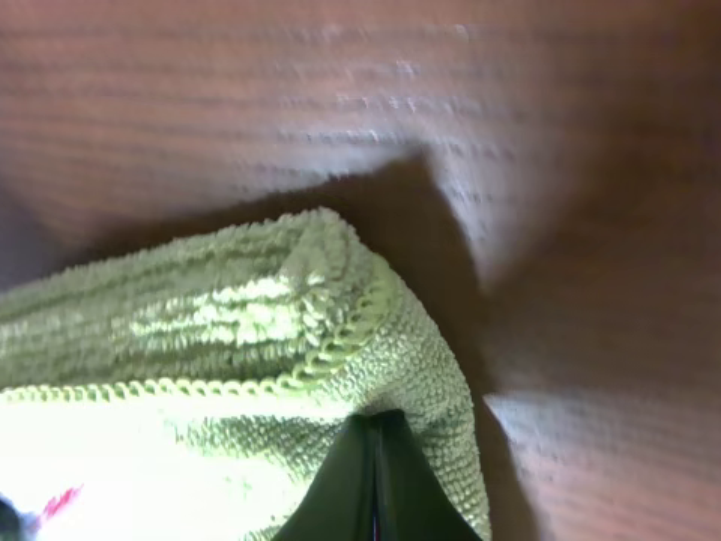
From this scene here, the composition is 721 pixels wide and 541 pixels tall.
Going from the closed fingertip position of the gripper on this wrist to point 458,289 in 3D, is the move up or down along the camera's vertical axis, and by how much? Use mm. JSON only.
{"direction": "up", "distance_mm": 31}

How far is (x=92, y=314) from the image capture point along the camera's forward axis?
0.104 meters

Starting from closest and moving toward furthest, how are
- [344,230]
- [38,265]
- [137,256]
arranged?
[344,230] → [137,256] → [38,265]

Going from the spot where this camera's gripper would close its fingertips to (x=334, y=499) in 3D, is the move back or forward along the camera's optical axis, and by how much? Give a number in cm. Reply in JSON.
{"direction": "back", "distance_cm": 3.3}

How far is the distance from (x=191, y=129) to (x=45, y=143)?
0.143 feet

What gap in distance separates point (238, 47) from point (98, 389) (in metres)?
0.071

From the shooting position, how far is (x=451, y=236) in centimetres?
8.2

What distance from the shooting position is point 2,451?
4.67 inches

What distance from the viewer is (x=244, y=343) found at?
0.292 ft

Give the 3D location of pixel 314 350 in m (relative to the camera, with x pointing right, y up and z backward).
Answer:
(-0.008, -0.014, -0.083)

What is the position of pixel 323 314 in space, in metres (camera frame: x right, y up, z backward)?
(-0.006, -0.007, -0.081)

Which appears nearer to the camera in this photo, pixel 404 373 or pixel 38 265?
pixel 404 373

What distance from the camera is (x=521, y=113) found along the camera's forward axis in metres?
0.070

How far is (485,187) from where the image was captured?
7.7 cm

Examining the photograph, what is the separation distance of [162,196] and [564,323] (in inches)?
3.30

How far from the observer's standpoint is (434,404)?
9.0 cm

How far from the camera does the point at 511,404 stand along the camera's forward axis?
0.304ft

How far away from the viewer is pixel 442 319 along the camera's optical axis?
90 mm

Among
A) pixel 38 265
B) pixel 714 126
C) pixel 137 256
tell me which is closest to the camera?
pixel 714 126

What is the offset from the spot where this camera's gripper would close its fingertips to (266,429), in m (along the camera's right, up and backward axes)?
(-0.020, 0.002, -0.004)

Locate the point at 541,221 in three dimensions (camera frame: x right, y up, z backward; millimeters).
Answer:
(28, 8, -75)

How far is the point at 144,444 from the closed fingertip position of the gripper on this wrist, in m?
0.054

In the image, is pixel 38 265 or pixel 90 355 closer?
pixel 90 355

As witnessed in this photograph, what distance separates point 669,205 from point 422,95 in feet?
0.127

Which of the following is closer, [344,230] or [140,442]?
[344,230]

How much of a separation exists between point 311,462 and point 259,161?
60mm

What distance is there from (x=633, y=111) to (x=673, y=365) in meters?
0.041
